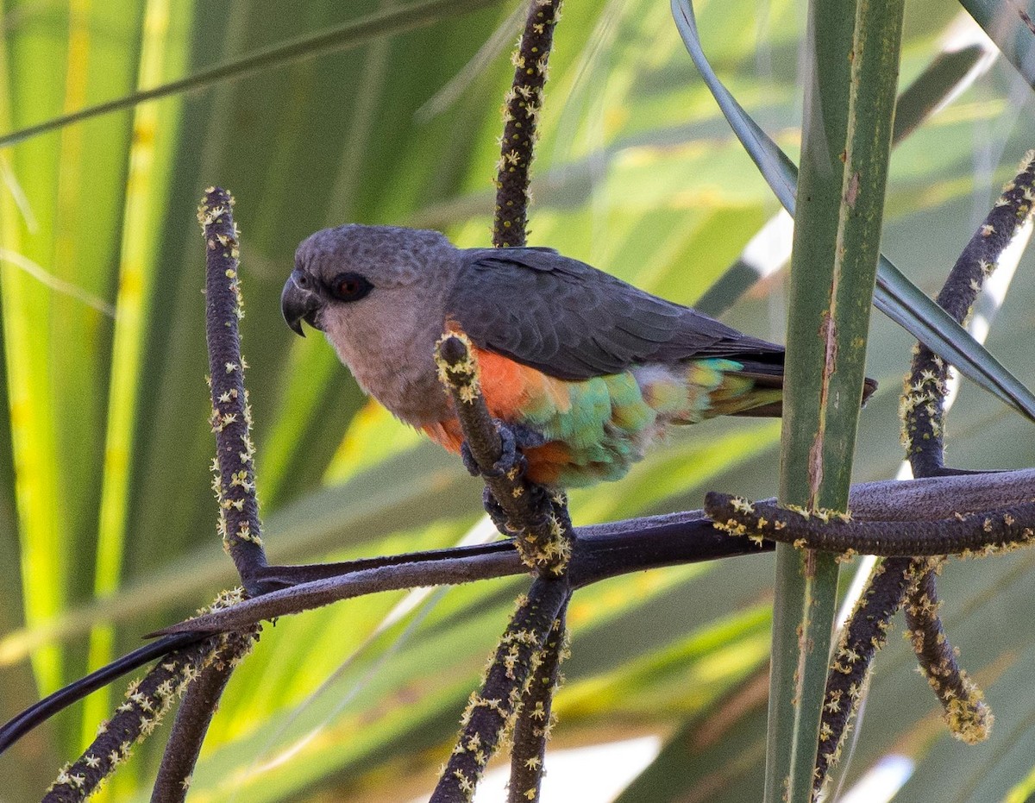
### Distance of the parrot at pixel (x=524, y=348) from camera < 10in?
No

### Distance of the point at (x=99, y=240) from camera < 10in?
No

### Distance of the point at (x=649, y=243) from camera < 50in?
Yes

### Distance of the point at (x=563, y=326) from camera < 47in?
Yes

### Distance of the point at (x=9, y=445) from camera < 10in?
No

